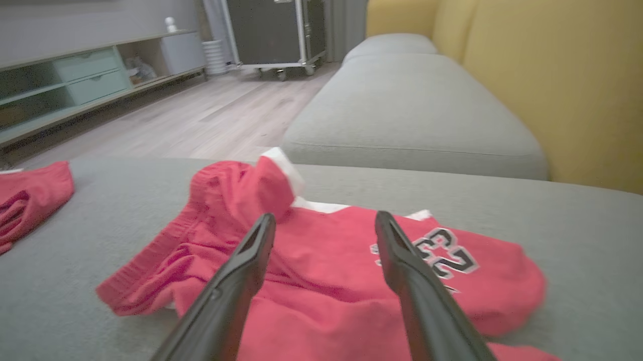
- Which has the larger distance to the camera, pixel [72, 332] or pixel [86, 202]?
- pixel [86, 202]
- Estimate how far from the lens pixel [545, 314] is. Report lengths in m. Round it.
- Its depth is about 0.17 m.
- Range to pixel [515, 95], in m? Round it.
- It's about 0.65 m away.
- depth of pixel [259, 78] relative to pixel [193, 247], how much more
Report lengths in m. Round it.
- Around 2.41 m, I think.
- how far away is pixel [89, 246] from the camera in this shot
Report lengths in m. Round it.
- It's about 0.25 m away.
